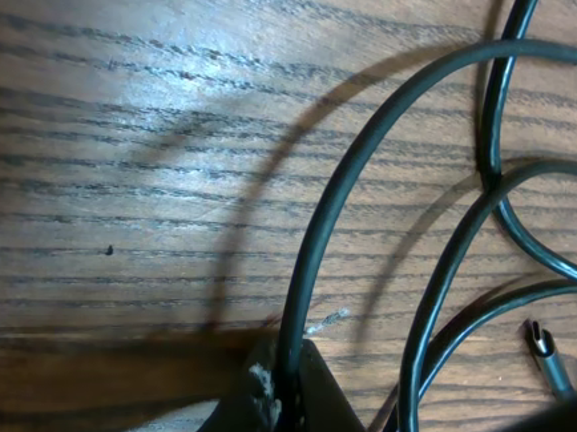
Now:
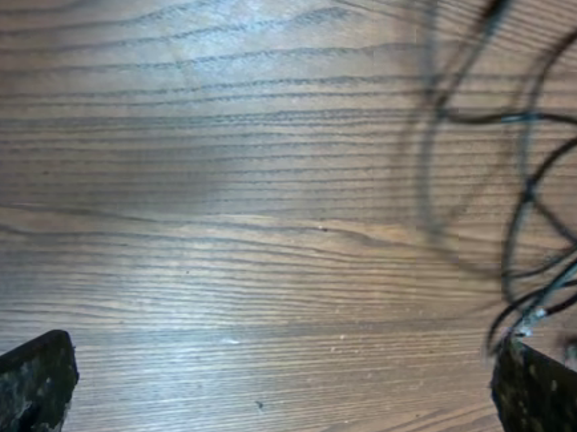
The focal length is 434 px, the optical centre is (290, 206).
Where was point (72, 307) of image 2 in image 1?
out of view
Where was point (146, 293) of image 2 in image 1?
out of view
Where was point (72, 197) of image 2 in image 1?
[147, 311]
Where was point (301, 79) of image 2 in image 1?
[562, 92]
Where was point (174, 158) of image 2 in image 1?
[367, 223]
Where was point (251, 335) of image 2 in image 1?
out of view
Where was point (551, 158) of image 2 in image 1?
out of view
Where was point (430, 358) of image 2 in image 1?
out of view
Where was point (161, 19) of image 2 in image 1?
out of view
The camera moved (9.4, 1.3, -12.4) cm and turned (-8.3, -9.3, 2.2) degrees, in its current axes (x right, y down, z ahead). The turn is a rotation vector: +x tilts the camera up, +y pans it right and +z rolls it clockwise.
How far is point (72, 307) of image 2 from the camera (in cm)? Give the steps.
Match in image 1: out of view, so can't triangulate
Depth by eye ≈ 22.9 cm
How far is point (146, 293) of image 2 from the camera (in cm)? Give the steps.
Match in image 1: out of view, so can't triangulate
Depth by eye ≈ 24.0 cm
